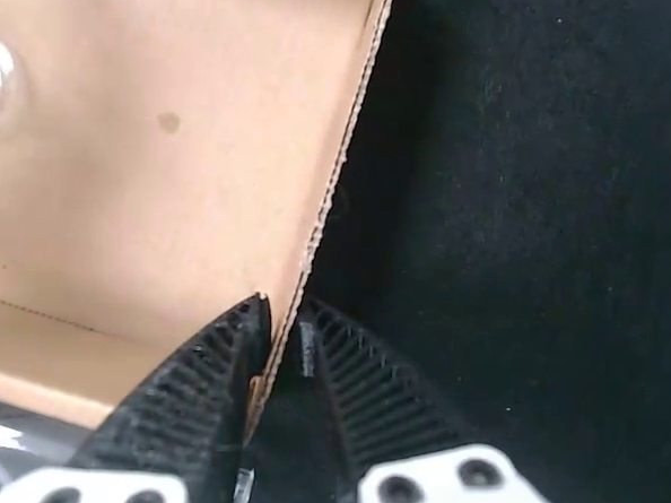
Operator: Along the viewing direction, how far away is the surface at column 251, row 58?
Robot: Depth: 15 cm.
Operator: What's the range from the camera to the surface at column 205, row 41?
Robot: Approximately 15 cm.
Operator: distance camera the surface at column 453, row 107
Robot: Roughly 16 cm.
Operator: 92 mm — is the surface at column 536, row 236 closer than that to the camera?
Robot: no
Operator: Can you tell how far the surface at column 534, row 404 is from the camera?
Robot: Its depth is about 16 cm.
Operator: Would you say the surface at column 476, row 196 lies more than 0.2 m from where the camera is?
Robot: no
